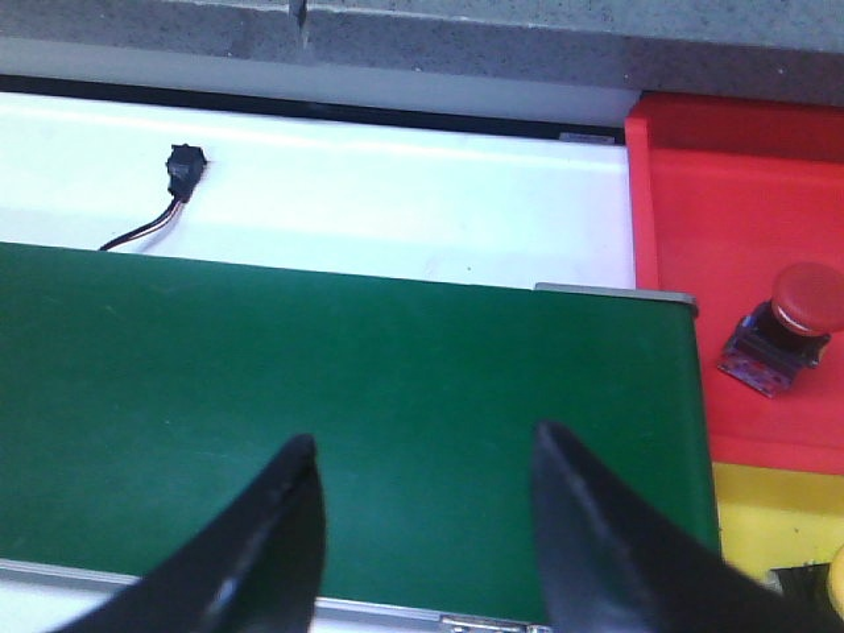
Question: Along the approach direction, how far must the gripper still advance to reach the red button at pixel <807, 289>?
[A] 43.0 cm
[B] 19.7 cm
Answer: [B] 19.7 cm

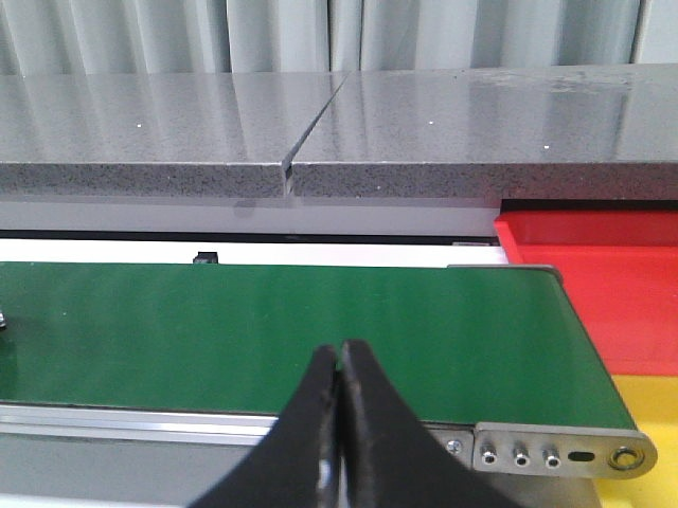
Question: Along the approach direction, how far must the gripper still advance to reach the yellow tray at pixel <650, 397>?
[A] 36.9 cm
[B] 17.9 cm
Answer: [B] 17.9 cm

